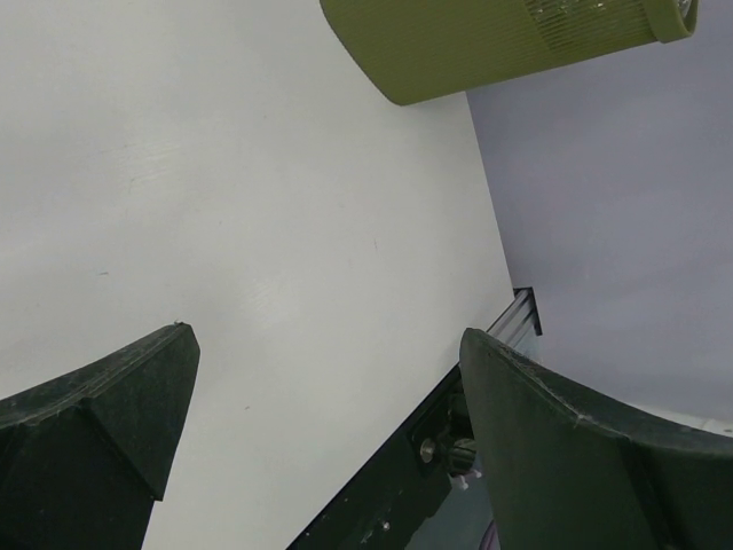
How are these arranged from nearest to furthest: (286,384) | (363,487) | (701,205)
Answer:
(286,384)
(363,487)
(701,205)

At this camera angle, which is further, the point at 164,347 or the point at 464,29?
the point at 464,29

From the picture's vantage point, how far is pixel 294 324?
482 millimetres

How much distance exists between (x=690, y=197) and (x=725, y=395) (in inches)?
12.82

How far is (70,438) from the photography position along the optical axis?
0.260 feet

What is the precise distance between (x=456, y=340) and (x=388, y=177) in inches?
9.99

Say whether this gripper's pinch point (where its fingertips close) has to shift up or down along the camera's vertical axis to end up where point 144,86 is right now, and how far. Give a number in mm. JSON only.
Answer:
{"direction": "up", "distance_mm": 164}

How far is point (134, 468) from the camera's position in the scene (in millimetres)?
104

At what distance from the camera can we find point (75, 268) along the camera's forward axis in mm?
333

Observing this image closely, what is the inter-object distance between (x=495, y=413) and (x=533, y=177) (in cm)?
76.3

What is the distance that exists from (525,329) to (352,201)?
46.9 cm

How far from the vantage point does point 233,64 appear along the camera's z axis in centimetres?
44.2

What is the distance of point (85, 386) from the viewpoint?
0.09 meters

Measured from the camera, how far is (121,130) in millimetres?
361

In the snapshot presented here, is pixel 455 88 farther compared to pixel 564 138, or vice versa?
pixel 564 138

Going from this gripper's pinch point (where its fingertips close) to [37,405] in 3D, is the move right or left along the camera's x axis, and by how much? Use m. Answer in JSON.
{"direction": "left", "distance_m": 0.045}

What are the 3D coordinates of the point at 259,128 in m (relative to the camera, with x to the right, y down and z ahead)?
(-0.100, -0.136, 0.460)

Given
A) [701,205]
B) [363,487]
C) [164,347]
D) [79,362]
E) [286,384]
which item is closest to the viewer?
[164,347]

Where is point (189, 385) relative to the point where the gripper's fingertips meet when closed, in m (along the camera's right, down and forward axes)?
(-0.038, 0.013, -0.010)

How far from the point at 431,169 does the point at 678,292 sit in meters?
0.43

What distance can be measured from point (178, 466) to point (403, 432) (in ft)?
0.97

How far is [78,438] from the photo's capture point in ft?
0.27

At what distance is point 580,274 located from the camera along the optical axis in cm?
83.9

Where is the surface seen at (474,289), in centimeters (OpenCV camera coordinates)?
(16.1, 2.2, 75.0)

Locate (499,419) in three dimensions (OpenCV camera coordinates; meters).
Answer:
(0.029, 0.032, 0.111)

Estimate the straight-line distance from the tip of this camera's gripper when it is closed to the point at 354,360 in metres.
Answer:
0.40

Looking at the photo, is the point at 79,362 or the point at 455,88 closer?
the point at 79,362
